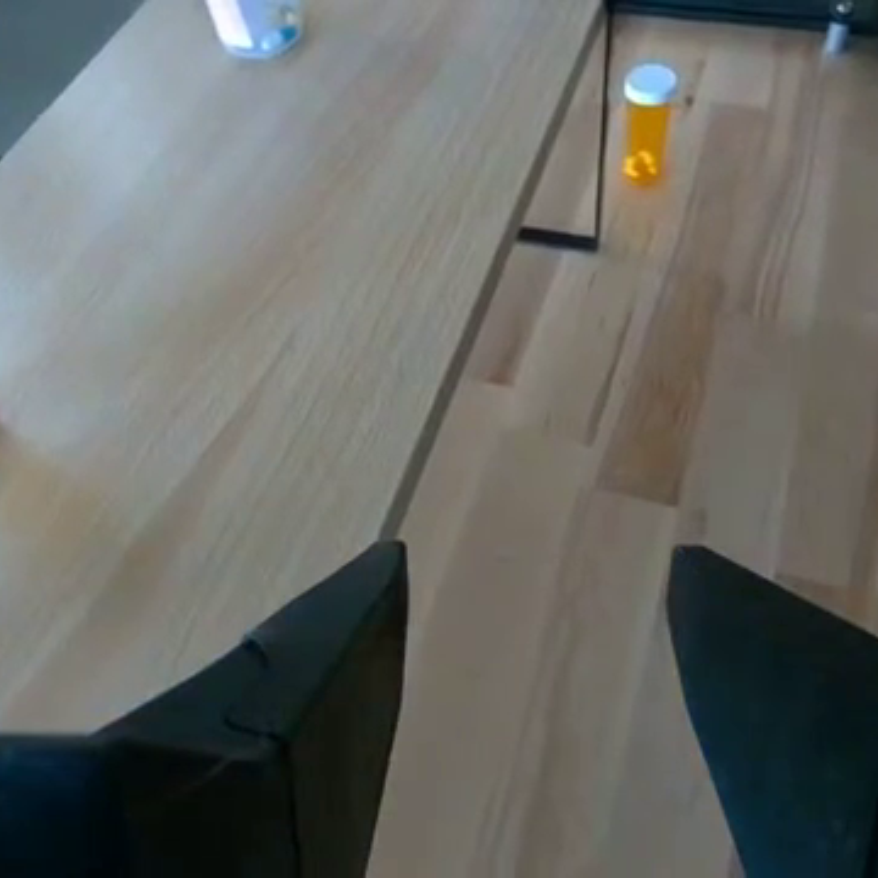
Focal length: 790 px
Q1. Which vertical way does the arm shift, in its camera's picture, to aim straight at the orange medicine bottle near (652, 76)?
A1. up

Q2. What's the horizontal offset of the orange medicine bottle near (652, 76) from the tool tip in this view (centimeters)? Use signs: + is right.
A2. +8.0

Q3. What forward advance puts the fingertips level with the orange medicine bottle near (652, 76) (centimeters)?
A3. 36.2

